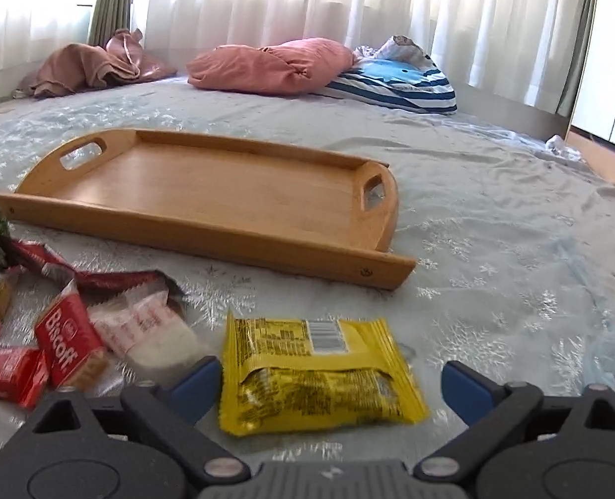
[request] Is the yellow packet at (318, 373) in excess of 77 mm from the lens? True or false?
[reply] true
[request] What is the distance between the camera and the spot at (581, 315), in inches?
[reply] Around 9.4 in.
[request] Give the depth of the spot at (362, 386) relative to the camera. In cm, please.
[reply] The camera is 15.3 cm from the spot at (362, 386).
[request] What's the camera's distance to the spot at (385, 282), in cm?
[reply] The depth is 24.7 cm.
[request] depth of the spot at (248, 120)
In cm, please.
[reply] That's 68.4 cm.
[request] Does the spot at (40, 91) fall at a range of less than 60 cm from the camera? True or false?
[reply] false
